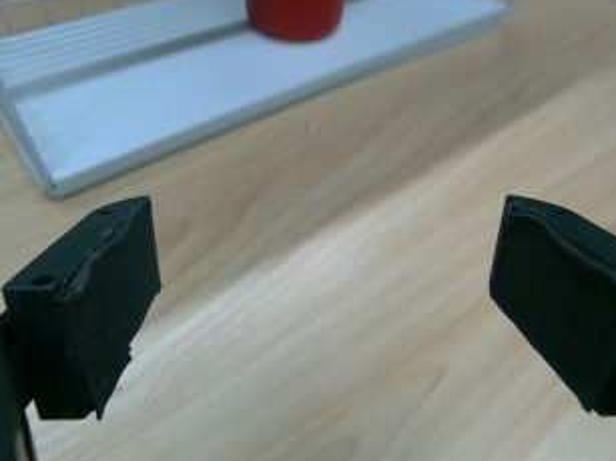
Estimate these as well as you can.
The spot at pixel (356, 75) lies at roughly 33 cm from the camera.
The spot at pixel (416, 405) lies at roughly 18 cm from the camera.
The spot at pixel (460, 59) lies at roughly 38 cm from the camera.
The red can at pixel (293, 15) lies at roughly 32 cm from the camera.
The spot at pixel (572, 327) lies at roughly 8 cm from the camera.
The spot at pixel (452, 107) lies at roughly 33 cm from the camera.
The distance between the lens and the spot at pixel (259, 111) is 29 cm.
